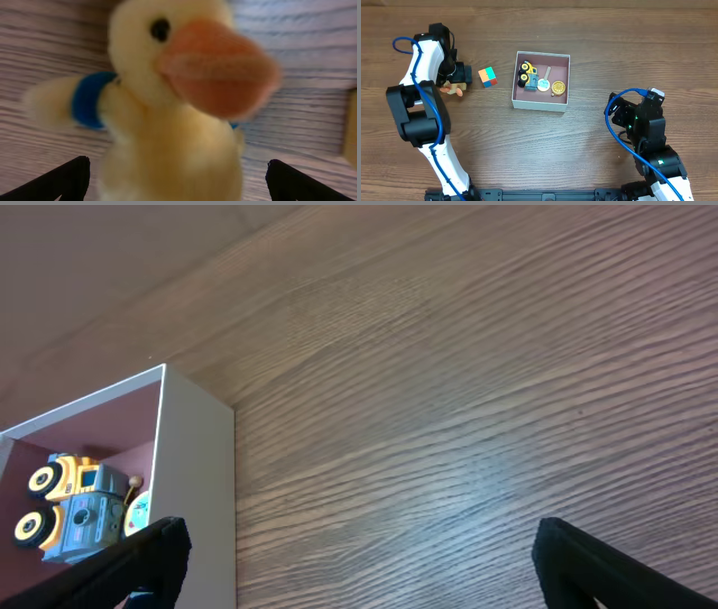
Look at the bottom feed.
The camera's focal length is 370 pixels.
From the end effector fingertips to the truck seen at [67, 514] it is 0.336 metres.
